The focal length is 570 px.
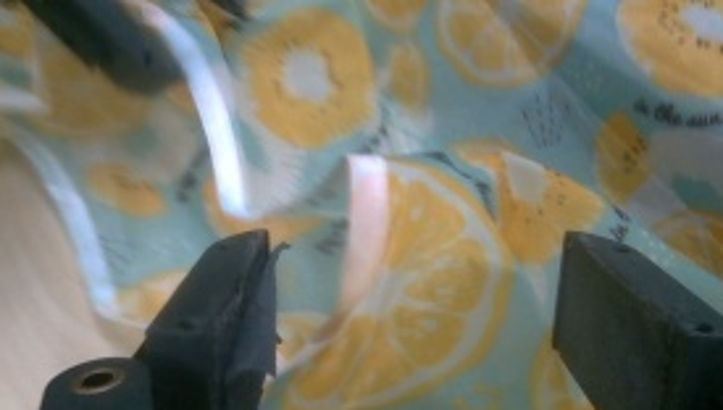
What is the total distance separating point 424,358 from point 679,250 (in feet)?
0.386

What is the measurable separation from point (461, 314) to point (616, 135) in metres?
0.112

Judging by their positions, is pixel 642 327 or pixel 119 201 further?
pixel 119 201

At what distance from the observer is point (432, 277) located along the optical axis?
131mm

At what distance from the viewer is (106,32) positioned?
0.169 m

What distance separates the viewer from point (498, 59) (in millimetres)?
218

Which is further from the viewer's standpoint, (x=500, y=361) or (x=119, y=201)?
(x=119, y=201)

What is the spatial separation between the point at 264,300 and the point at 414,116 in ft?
0.482

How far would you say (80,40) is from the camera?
17.0 centimetres

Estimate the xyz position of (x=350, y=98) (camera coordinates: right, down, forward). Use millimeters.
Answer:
(-4, -41, 224)

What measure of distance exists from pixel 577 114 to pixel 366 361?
130 millimetres

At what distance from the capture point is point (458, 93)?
221 mm

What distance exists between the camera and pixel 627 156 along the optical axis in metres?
0.198

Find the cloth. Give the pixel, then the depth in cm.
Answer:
[416, 298], 12.8 cm

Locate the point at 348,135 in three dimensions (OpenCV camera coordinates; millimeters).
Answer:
(-5, -26, 215)

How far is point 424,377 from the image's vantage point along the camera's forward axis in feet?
0.384

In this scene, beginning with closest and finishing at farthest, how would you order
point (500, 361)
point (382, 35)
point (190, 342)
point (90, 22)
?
point (190, 342), point (500, 361), point (90, 22), point (382, 35)

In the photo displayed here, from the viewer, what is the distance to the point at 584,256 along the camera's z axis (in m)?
0.092
